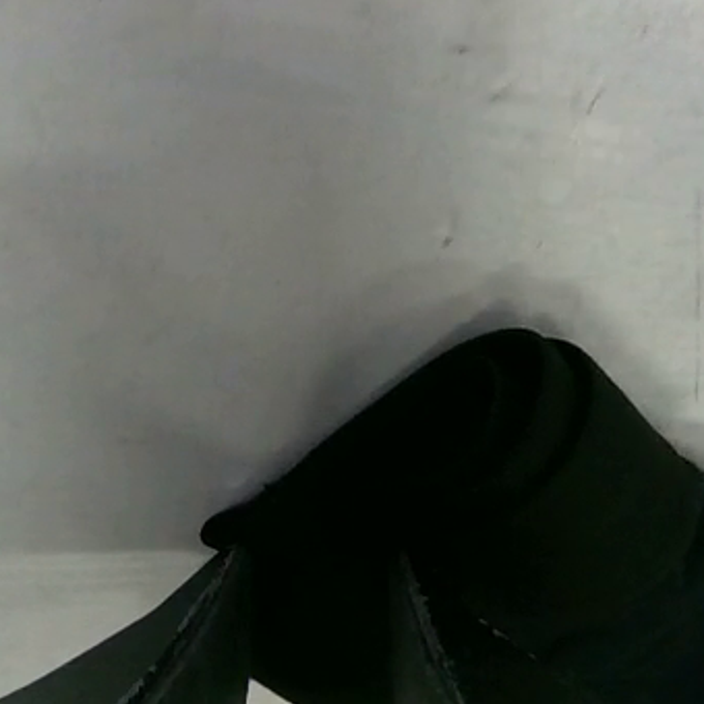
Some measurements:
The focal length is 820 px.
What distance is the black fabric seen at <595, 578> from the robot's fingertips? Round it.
6 cm

